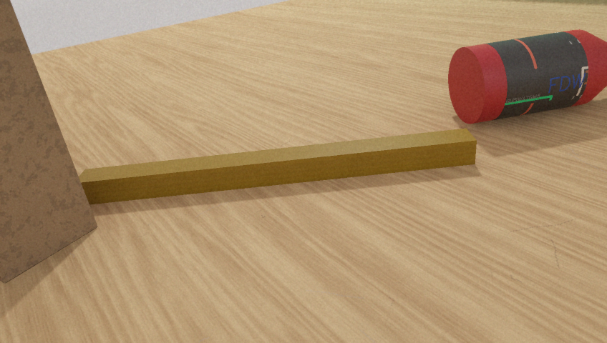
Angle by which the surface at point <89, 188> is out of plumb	0°
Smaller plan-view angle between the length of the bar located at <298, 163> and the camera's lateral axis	1°
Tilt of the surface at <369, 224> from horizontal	0°
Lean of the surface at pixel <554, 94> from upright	14°
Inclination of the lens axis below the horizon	28°
